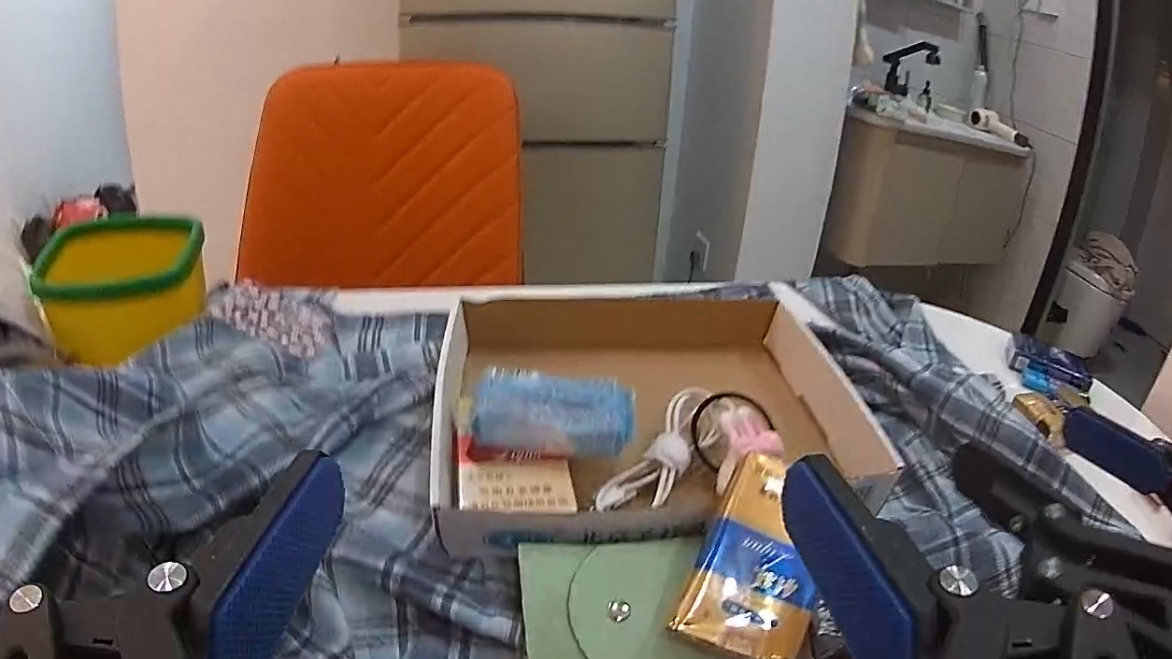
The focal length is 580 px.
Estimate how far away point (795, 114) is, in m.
1.192
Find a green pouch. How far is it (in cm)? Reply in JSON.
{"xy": [599, 607], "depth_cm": 21.0}
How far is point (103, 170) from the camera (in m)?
2.387
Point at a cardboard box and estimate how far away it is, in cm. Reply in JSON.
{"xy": [662, 345], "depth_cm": 41.2}
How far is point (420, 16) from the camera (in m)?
0.914
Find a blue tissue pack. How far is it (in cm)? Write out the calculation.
Pixel: (521, 408)
Endpoints: (472, 405), (633, 423)
Span in the image = sqrt((633 - 472)**2 + (423 - 405)**2) = 162 px
Actual span ~ 8.1 cm
Depth = focal length * actual span / span in the image = 580 * 8.1 / 162 = 29.0 cm
